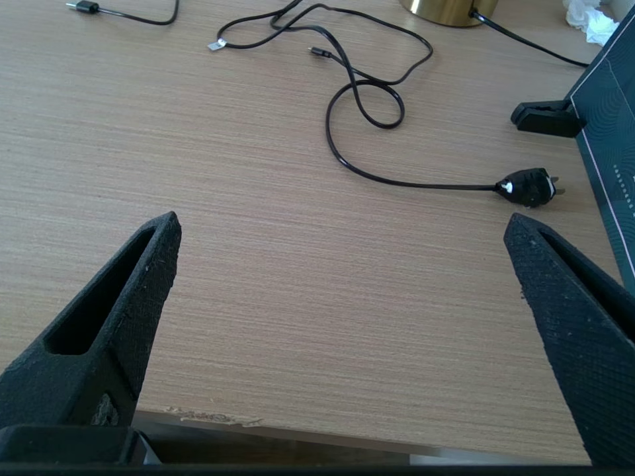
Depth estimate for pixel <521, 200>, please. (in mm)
343
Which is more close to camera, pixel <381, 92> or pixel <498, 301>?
pixel <498, 301>
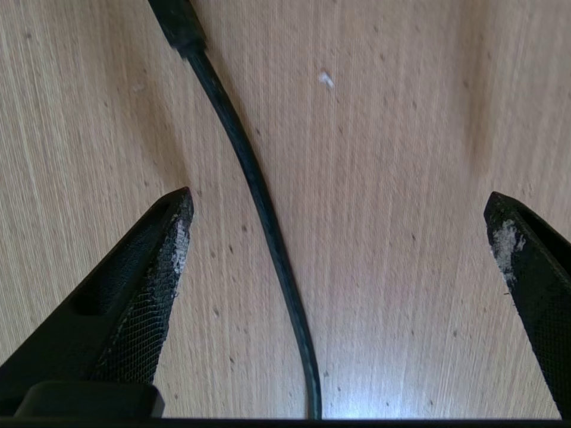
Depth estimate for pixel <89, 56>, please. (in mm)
110
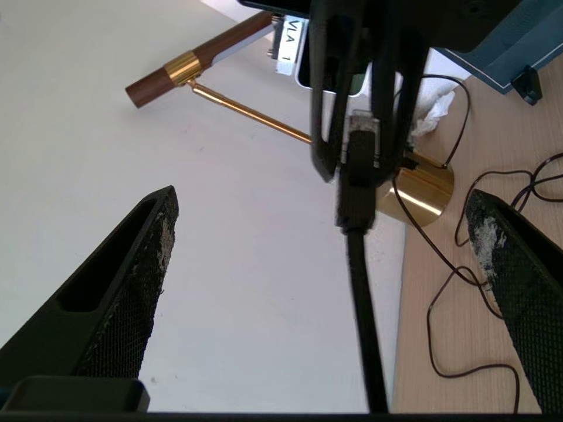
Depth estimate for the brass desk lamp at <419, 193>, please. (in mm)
585
